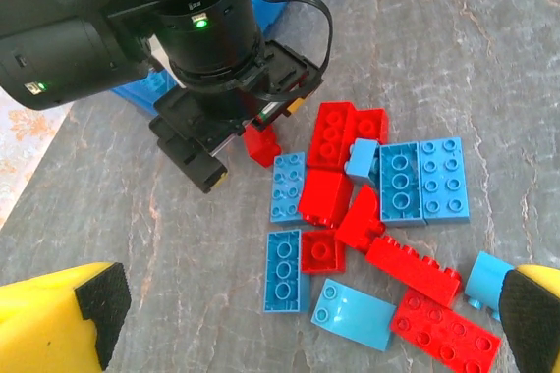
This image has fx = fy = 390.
> Figure out the length of the studded light blue brick at (352, 314). (in cm) Digits only.
5.4
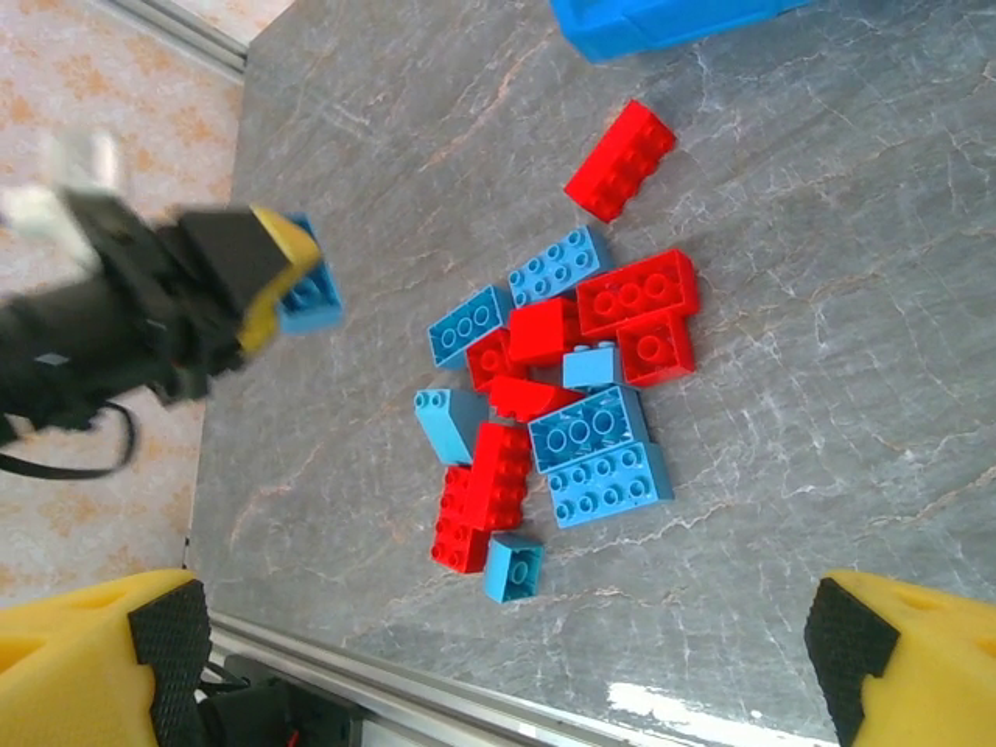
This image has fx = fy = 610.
> Figure out the length of the red lego at (631, 148). (in cm) Digits only.
6.3
